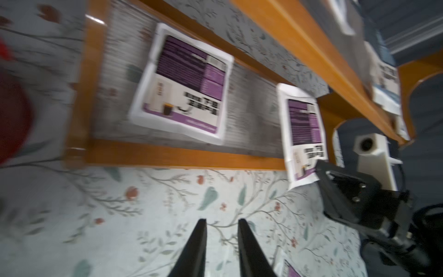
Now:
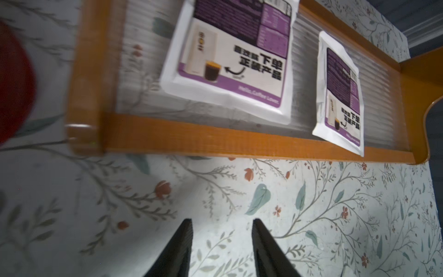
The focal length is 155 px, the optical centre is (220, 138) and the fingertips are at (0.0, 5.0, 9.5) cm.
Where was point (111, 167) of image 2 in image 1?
[90, 177]
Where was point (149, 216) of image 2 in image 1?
[120, 213]
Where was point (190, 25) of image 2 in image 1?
[153, 78]
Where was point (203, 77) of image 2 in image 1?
[161, 113]
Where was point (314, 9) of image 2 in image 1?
[248, 61]
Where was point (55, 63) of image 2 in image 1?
[47, 101]
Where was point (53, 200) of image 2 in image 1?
[43, 204]
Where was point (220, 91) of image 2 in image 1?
[173, 123]
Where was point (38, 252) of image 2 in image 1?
[30, 243]
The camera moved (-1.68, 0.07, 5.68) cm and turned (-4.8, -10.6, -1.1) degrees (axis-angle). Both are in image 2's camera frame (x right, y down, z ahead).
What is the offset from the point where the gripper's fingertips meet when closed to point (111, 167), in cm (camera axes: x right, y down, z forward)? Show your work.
In image 1: (90, 177)
Lens distortion: small
With the camera's turn undone = (90, 177) rotated by (4.8, 10.6, 1.1) degrees = (134, 158)
Shift in x = 134 - 111 = 23 px
Pixels from centre = 134 - 220 = -86 px
Depth = (focal length * move right - pixels from centre * move ahead) / shift = (155 * (-1.68) - (-86) * 5.68) / 23 = (-260.4 - (-488.48)) / 23 = 228.08 / 23 = 9.9 cm
Right of the camera ≈ -7.0 cm
Down from the camera ≈ 1.7 cm
From the fingertips = (right, down, depth) - fingertips = (-7.0, 1.7, 9.9) - (0.0, 5.0, 9.5) = (-7.0, -3.3, 0.4) cm
Would closing now pinch that exact spot? no
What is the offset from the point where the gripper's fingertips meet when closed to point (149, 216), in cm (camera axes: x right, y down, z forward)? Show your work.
In image 1: (120, 213)
Lens distortion: small
With the camera's turn undone = (120, 213) rotated by (4.8, 10.6, 1.1) degrees = (158, 190)
Shift in y = 190 - 216 = -26 px
Pixels from centre = 190 - 138 = 52 px
Depth = (focal length * move down - pixels from centre * move ahead) / shift = (155 * 0.07 - 52 * 5.68) / (-26) = (10.85 - 295.36) / (-26) = -284.51 / (-26) = 10.9 cm
Right of the camera ≈ -5.0 cm
Down from the camera ≈ 5.1 cm
From the fingertips = (right, down, depth) - fingertips = (-5.0, 5.1, 10.9) - (0.0, 5.0, 9.5) = (-5.0, 0.1, 1.4) cm
Would closing now pinch that exact spot? no
